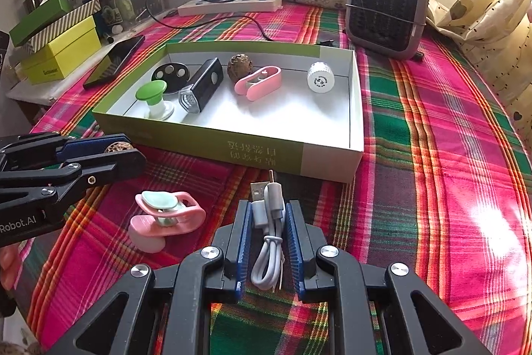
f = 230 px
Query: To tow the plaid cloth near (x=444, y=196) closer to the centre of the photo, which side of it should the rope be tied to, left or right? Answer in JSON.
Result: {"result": "left"}
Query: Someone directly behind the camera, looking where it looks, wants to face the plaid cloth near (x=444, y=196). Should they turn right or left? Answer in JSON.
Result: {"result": "right"}
